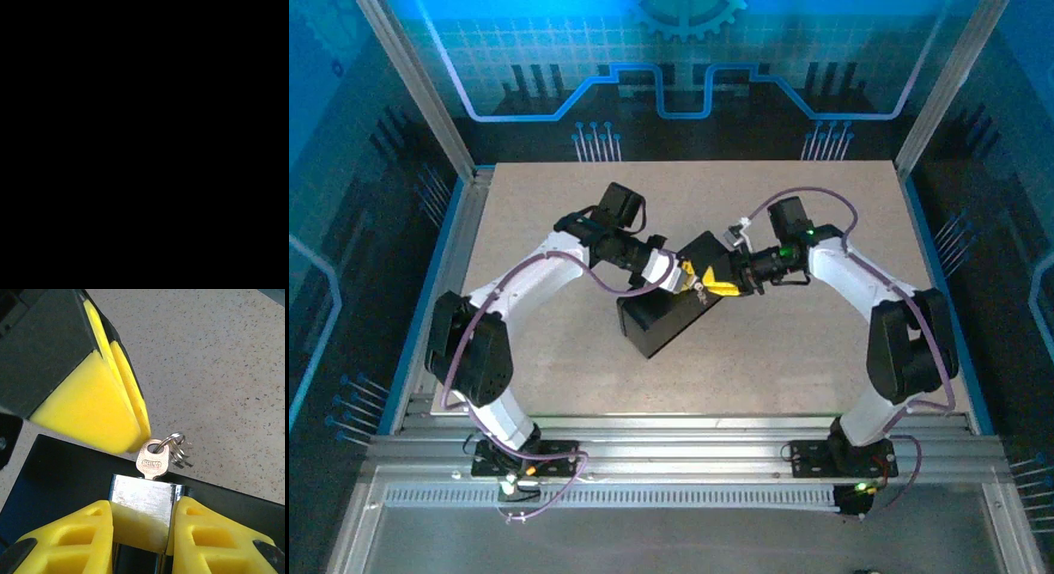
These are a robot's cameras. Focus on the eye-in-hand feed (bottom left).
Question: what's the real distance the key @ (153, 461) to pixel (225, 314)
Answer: Somewhere around 31.4 centimeters.

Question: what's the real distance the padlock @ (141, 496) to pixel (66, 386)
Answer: Somewhere around 4.9 centimeters.

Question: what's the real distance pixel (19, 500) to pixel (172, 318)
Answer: Somewhere around 34.7 centimeters.

